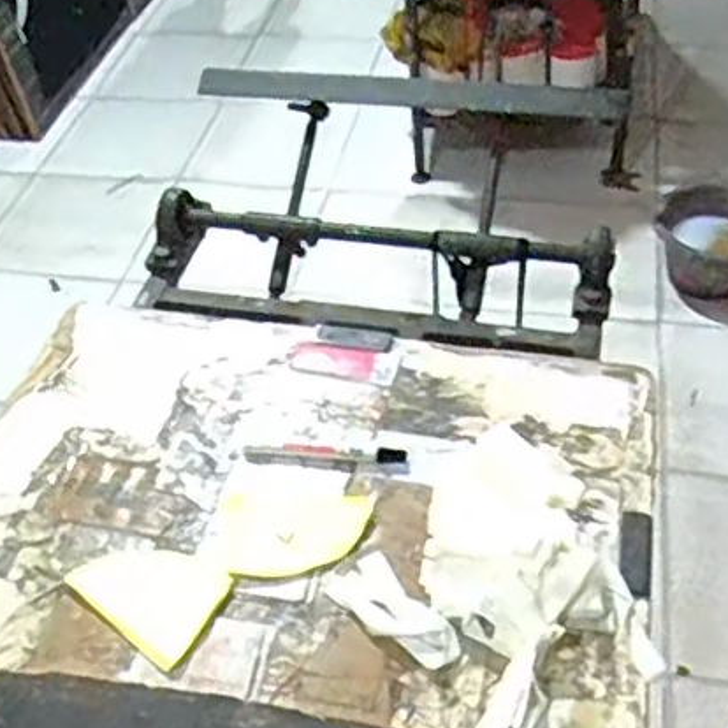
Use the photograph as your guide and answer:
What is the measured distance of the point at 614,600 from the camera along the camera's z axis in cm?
77.6

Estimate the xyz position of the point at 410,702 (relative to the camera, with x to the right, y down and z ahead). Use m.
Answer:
(0.034, 0.246, 0.727)

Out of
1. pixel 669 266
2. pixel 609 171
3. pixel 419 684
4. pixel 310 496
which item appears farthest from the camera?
pixel 609 171

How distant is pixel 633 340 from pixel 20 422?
1.421m

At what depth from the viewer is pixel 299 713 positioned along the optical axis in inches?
28.45

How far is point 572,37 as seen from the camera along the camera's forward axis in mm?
2404

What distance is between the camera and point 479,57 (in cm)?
226.9

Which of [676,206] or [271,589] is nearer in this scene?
[271,589]

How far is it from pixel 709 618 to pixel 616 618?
3.238 feet

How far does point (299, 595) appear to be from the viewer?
31.18 inches

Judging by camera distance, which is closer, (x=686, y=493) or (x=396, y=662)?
(x=396, y=662)

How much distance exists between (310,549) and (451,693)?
16.4 cm

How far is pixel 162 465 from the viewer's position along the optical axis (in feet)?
2.943

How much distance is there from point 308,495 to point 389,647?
158mm

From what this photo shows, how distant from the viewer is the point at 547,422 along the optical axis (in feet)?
3.004

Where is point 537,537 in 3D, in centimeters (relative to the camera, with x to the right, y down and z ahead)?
(13.5, 13.5, 77.8)

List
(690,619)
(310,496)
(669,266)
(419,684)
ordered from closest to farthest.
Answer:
(419,684)
(310,496)
(690,619)
(669,266)

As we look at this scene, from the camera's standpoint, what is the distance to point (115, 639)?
77.0 cm

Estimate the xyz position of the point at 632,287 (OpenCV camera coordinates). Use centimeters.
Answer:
(58.0, -16.5, 216.3)

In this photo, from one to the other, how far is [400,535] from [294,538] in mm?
87

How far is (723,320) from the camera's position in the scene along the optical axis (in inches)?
85.21

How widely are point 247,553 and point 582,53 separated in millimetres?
1937
